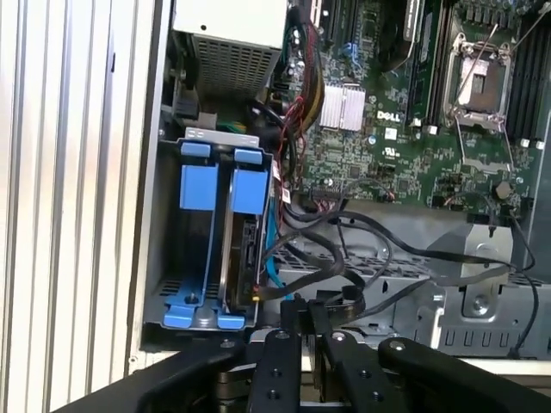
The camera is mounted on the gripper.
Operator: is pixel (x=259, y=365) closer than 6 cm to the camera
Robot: no
